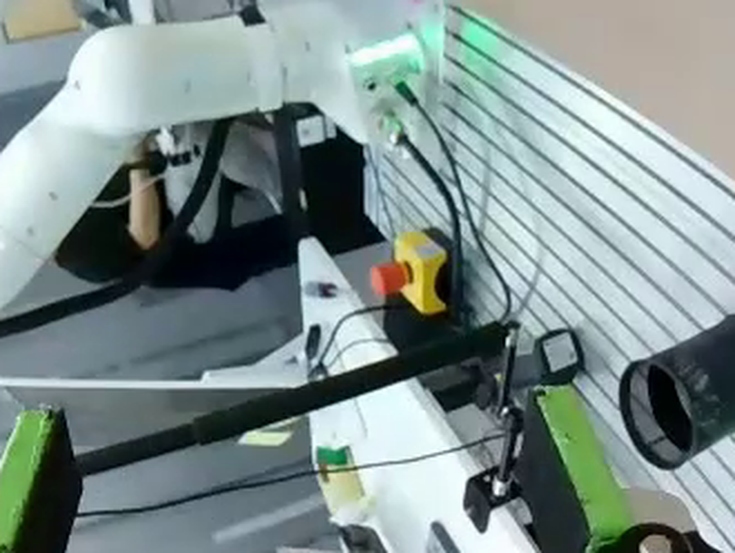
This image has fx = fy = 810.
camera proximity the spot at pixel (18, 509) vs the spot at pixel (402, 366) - the spot at pixel (18, 509)
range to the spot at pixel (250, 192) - 3.064m
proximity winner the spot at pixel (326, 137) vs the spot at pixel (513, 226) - the spot at pixel (513, 226)
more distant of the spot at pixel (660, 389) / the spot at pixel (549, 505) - the spot at pixel (660, 389)
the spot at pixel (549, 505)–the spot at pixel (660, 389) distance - 0.479m
